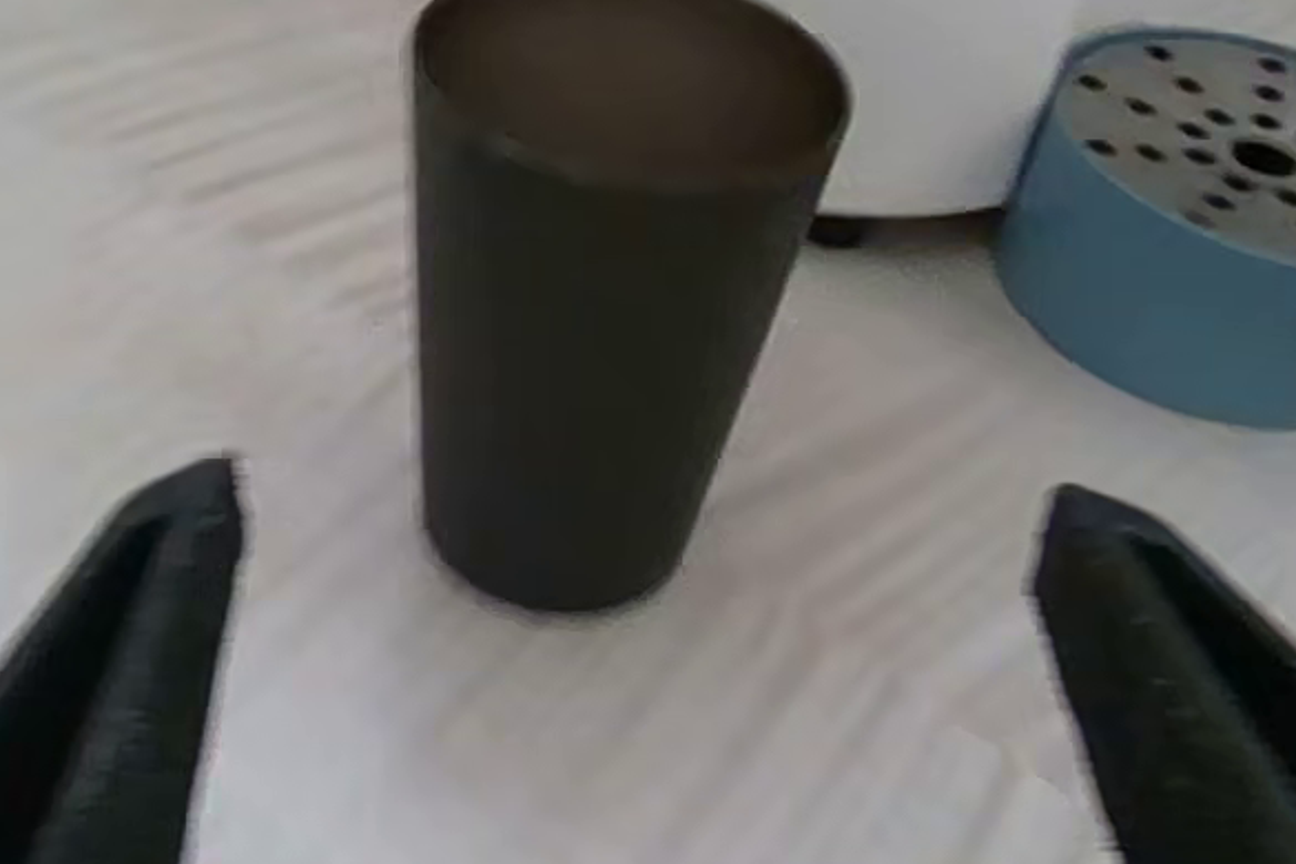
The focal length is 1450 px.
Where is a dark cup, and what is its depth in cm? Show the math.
Location: (628, 96)
Edge pixels: (419, 290), (782, 281)
Apparent size = √((782 - 419)² + (290 - 281)²) = 363 px
Real size ≈ 6.9 cm
Depth = focal length · real size / apparent size = 1450 · 6.9 / 363 = 27.6 cm
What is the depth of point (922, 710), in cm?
32.8
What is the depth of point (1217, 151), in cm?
39.8
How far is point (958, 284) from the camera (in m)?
0.45
